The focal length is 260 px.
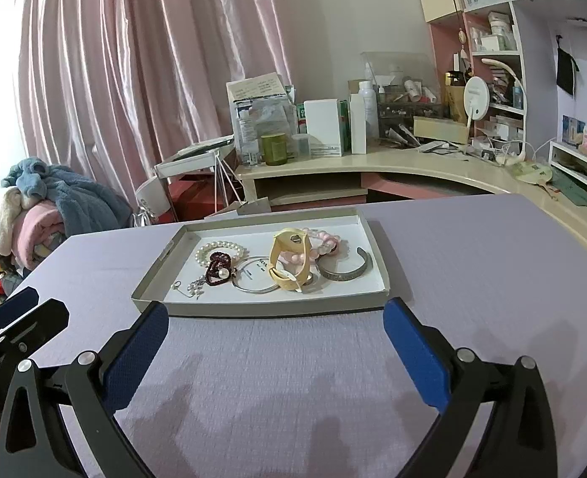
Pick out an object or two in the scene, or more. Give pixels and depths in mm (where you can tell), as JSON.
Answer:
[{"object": "cluttered cream desk", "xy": [403, 161], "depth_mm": 710}, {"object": "grey cuff", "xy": [346, 271], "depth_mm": 313}, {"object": "thin silver bangle", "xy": [256, 280]}, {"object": "pink curtain", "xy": [129, 58], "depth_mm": 734}, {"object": "shallow grey cardboard tray", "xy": [259, 310], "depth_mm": 255}, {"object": "lavender table", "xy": [466, 248], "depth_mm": 309}]

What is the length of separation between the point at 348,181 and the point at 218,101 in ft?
2.129

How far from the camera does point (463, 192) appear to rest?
60.1cm

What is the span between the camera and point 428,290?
0.262 m

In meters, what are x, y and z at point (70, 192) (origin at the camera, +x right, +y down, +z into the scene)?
(-0.942, -0.188, 0.789)

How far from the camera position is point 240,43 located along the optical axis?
0.847 meters

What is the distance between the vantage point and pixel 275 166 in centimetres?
77.5

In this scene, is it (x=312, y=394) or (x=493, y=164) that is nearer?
(x=312, y=394)

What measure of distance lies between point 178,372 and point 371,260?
0.256m

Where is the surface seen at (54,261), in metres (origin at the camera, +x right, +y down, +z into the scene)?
(-0.585, 0.064, 0.437)

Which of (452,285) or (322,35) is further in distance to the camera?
(322,35)

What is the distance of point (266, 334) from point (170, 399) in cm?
11.6

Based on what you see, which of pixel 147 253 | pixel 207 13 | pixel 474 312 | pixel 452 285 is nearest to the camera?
pixel 474 312

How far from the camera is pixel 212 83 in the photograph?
925 millimetres

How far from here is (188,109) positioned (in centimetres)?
96.2

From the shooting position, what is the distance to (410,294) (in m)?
0.263

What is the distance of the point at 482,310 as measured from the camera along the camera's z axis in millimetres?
219

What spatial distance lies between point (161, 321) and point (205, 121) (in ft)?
3.472
